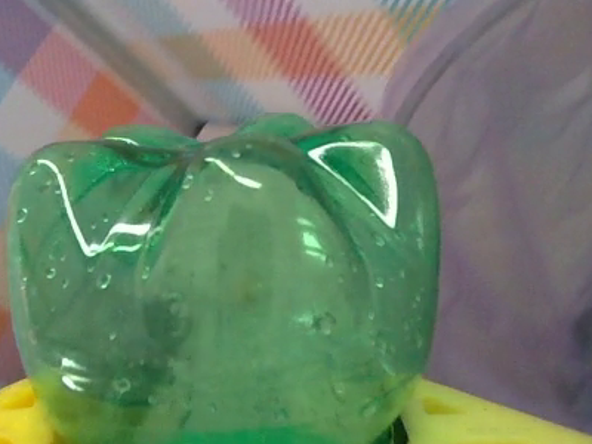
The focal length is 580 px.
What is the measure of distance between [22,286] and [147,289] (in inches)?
0.63

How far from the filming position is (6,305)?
73.5 centimetres

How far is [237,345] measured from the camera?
6.7cm

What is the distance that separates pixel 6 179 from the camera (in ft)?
2.320

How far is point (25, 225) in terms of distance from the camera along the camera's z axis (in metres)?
0.069

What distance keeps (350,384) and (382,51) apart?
1.741 ft

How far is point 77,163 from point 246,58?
0.636 metres

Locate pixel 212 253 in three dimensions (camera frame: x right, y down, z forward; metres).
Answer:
(-0.010, 0.004, 0.067)

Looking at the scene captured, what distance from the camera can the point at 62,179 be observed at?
7.0 cm

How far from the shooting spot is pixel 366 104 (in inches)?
25.88

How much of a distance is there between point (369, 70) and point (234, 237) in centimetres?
56.0

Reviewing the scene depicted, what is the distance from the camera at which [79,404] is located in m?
0.067

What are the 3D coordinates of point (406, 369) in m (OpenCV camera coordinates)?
(0.013, 0.018, 0.076)

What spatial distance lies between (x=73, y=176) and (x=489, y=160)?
0.256 meters

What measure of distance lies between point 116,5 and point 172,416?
2.370 feet

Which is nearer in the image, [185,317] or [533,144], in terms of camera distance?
[185,317]

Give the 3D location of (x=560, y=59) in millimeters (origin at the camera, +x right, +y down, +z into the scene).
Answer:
(126, -78, 291)

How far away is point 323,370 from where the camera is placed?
2.72 inches

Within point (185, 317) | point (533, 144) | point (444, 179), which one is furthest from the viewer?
point (533, 144)

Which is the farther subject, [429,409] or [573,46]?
[573,46]

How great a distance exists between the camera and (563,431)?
0.076 m

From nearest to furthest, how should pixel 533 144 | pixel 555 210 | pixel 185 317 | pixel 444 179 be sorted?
pixel 185 317
pixel 444 179
pixel 533 144
pixel 555 210

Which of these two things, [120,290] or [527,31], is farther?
[527,31]
